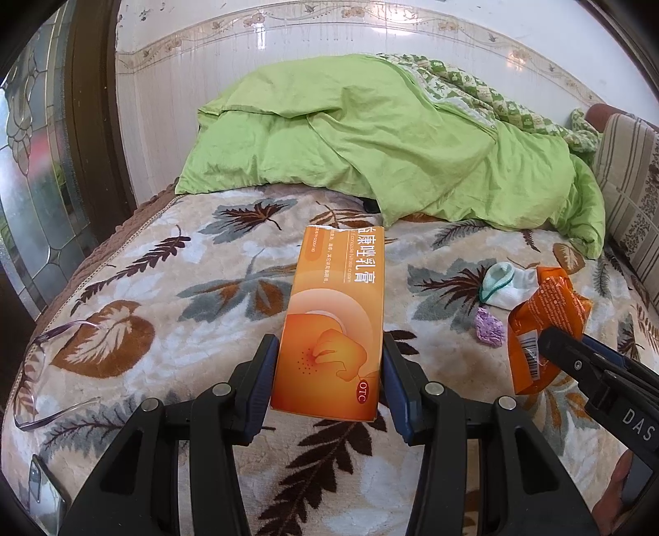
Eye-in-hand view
<question>What's the depth of the box at (338, 313) in this frame? Give it in centimeters. A rough figure will do.</question>
<answer>About 11 centimeters.</answer>
<question>What's the depth of the crumpled scrap at (489, 327) in this frame? Give it in centimeters. A rough figure will do.</question>
<answer>About 21 centimeters.</answer>
<question>What's the depth of the blanket at (173, 264) in this frame? Give it in centimeters. A rough figure will do.</question>
<answer>About 31 centimeters.</answer>
<question>What's the depth of the wrapper at (543, 325) in this frame? Give it in centimeters. A rough figure will do.</question>
<answer>About 11 centimeters.</answer>
<question>What's the depth of the quilt at (370, 139) in this frame? Give it in centimeters. A rough figure will do.</question>
<answer>About 37 centimeters.</answer>
<question>What's the depth of point (171, 158) in this frame? Give it in centimeters. A rough figure will do.</question>
<answer>About 73 centimeters.</answer>
<question>Guess how far the sock at (508, 284) is from the lens. Give it in centimeters. A rough figure will do.</question>
<answer>About 24 centimeters.</answer>
<question>Is point (156, 149) nearer to the camera than point (521, 181), or the other way round?</question>
<answer>Point (521, 181).</answer>
